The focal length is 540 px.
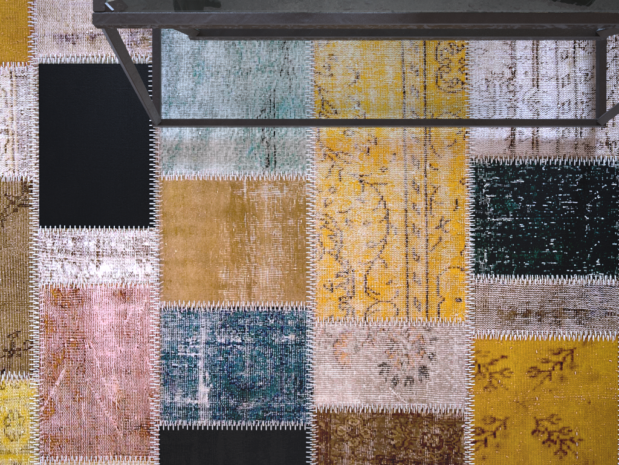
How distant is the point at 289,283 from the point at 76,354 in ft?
1.40

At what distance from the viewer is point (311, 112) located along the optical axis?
40.1 inches

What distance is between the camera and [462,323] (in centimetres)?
102

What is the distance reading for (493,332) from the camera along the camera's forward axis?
1.02m

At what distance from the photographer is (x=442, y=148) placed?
1018mm

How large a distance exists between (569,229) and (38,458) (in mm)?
1099

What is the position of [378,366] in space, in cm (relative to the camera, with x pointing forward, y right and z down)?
(102, 13, 25)

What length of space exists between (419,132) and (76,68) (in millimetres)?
663

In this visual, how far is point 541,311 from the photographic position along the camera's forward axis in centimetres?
102

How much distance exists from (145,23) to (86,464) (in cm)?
83

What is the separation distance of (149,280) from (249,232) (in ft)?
0.70

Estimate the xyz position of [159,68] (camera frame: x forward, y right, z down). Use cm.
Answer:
(99, -28, -31)

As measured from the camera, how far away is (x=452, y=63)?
1.02 m

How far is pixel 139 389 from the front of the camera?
102 cm

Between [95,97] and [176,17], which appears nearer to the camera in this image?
[176,17]

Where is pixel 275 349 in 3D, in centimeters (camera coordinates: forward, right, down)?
(102, -7, 22)

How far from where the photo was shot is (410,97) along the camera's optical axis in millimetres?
1018

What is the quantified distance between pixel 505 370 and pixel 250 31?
758mm

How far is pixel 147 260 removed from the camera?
3.34ft

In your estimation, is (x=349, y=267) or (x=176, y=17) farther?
(x=349, y=267)
